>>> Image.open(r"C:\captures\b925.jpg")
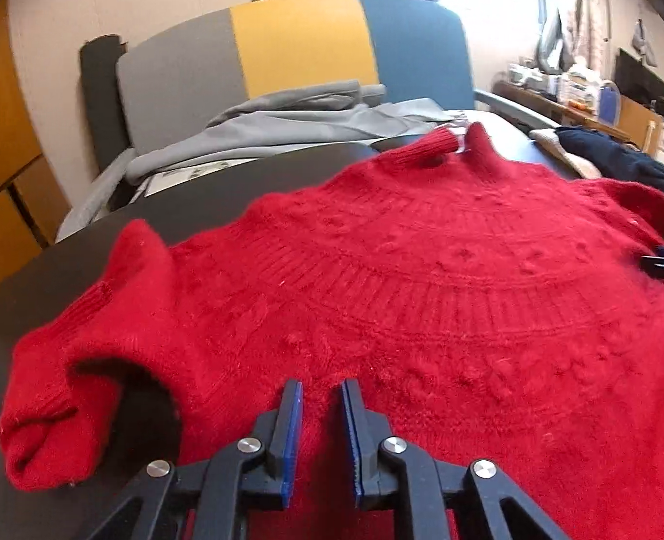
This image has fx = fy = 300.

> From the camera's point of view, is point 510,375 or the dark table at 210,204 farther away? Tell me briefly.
Probably the dark table at 210,204.
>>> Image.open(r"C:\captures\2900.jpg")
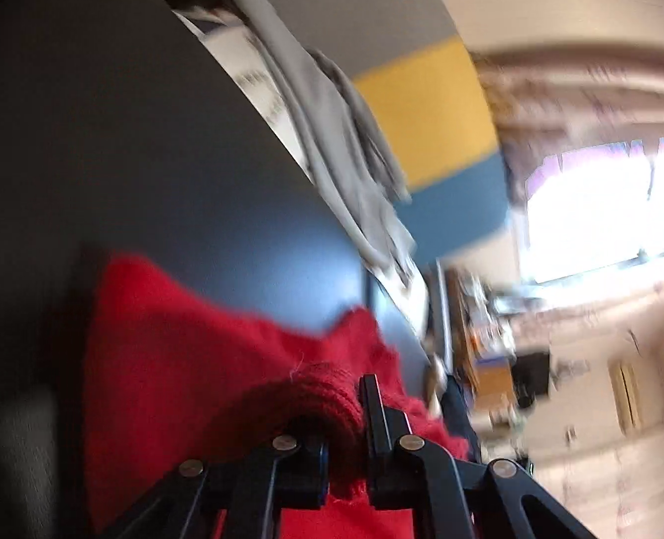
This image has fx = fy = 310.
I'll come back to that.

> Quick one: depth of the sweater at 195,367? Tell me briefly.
Around 5.0 inches.
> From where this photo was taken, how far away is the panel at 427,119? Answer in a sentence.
It's roughly 30.0 inches from the lens.
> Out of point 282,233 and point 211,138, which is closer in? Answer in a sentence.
Point 211,138 is the nearer one.
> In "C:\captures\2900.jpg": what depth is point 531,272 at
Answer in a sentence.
Its depth is about 61.9 inches.
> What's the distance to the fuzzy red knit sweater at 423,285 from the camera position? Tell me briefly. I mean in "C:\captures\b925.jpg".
Roughly 6.2 inches.
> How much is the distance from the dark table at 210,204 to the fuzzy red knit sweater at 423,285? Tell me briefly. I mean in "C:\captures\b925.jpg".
approx 9.8 inches
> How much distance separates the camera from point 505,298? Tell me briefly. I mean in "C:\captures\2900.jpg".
66.0 inches, roughly.
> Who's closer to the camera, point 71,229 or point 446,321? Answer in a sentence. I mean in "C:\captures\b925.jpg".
Point 446,321 is closest.
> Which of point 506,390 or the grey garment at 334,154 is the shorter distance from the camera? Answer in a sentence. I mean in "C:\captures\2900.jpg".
The grey garment at 334,154 is nearer the lens.
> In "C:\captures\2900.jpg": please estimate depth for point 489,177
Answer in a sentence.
The depth is 35.9 inches.
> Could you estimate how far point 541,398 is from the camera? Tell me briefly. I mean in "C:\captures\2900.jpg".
Roughly 84.6 inches from the viewpoint.
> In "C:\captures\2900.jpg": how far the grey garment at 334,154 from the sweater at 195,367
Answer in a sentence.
I get 22.0 inches.
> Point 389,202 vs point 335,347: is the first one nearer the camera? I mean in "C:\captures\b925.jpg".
nope
